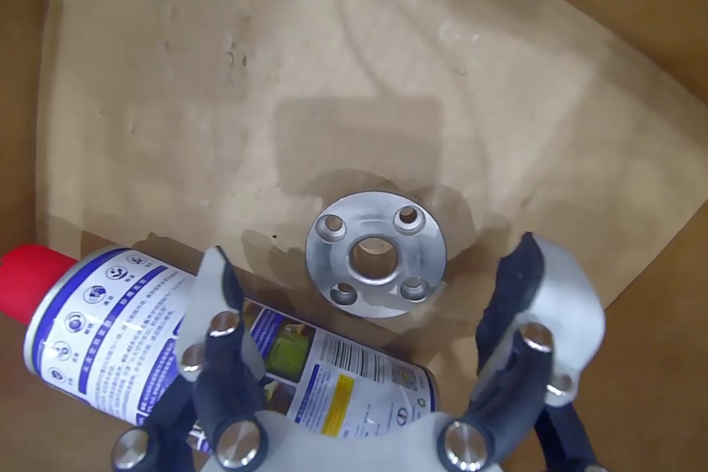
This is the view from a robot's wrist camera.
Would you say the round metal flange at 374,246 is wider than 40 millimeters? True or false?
True.
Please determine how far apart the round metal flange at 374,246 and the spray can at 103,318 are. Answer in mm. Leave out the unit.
103
